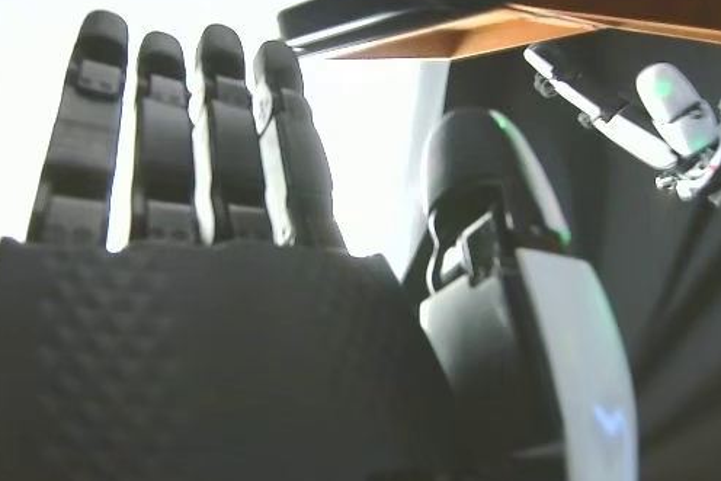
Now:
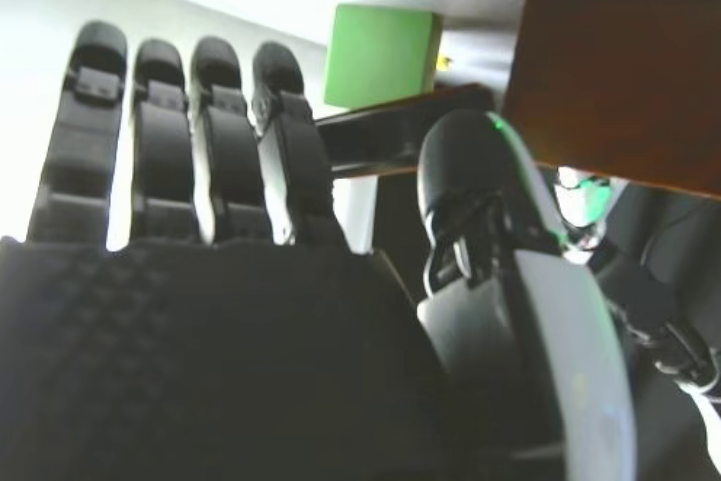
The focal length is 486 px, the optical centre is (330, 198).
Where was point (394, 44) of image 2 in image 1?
out of view
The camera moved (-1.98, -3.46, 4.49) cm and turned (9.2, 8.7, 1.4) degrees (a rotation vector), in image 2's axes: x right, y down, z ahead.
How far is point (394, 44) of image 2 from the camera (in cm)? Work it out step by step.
Same point in image 1: out of view, so can't triangulate
Depth ≈ 30.7 cm
